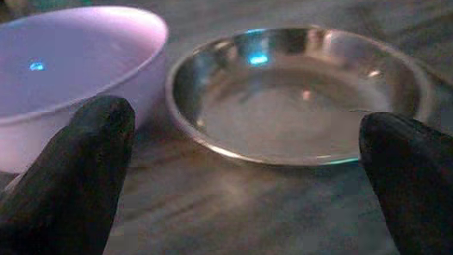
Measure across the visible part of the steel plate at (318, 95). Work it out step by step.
Actual size ≈ 14.9 cm
Opposite edges: (166, 95), (432, 95)
Size in pixels = 432 - 166 = 266 px
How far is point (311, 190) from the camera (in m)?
0.176
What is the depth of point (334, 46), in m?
0.263
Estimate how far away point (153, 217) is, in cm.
17.0
